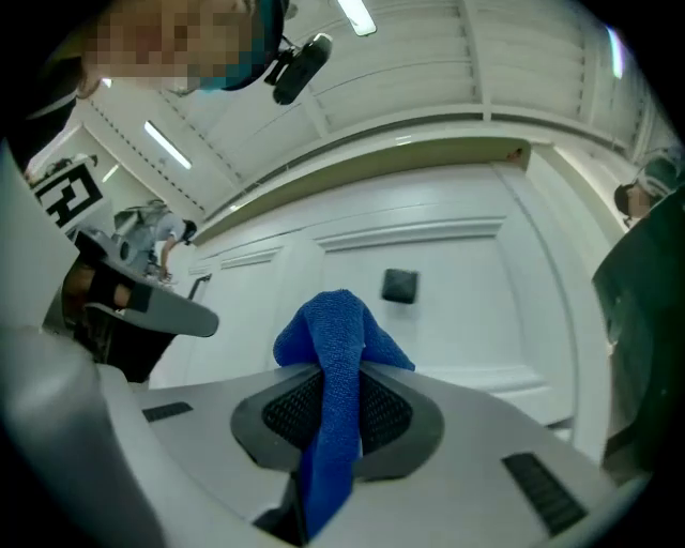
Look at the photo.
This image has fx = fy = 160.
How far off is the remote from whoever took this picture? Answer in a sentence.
I can't see the remote here.
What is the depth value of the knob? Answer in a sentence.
The depth of the knob is 5.1 inches.
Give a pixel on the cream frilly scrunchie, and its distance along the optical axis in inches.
The camera can't see the cream frilly scrunchie from here.
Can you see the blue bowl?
no
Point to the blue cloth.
column 336, row 374
